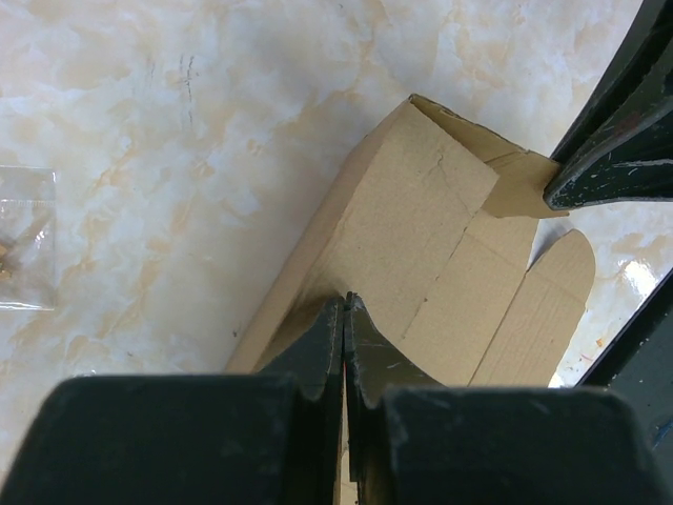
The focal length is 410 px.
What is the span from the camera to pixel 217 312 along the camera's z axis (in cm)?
22.4

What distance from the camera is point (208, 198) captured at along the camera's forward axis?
0.22 meters

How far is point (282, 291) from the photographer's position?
0.18m

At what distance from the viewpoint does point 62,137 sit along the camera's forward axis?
201 mm

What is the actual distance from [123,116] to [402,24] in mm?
165

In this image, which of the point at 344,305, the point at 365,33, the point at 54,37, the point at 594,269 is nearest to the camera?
the point at 344,305

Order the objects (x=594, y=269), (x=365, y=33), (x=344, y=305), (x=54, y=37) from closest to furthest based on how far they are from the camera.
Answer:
(x=344, y=305) → (x=54, y=37) → (x=365, y=33) → (x=594, y=269)

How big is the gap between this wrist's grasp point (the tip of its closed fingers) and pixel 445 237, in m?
0.05

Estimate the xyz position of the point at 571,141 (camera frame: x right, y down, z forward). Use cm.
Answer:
(9.3, -4.5, 16.4)

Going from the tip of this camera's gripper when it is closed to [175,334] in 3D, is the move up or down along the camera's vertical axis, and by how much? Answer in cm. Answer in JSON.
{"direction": "down", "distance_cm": 2.4}

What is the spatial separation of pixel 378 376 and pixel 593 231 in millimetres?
270

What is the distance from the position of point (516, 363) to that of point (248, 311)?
17.7cm

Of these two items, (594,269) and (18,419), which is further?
(594,269)

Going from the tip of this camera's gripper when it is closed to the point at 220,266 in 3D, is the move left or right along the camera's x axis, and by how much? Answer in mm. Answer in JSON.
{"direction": "left", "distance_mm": 67}

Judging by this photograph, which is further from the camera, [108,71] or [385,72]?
[385,72]

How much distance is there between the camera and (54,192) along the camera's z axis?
0.660ft

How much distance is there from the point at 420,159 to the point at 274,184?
3.96 inches

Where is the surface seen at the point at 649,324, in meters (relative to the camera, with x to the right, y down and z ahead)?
(0.229, 0.053, 0.302)

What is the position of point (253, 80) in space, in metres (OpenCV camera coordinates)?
(-0.048, -0.094, 0.223)

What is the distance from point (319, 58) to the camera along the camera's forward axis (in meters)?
0.23

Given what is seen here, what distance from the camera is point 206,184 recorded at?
0.22 m

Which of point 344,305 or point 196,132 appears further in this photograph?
point 196,132

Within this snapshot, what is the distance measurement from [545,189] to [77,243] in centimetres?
22.6

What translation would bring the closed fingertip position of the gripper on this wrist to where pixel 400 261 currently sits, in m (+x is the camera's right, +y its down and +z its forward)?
(0.021, -0.016, 0.005)

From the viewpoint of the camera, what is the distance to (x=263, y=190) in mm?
227

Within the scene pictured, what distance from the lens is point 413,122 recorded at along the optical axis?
15.0 centimetres

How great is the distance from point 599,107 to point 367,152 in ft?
0.29
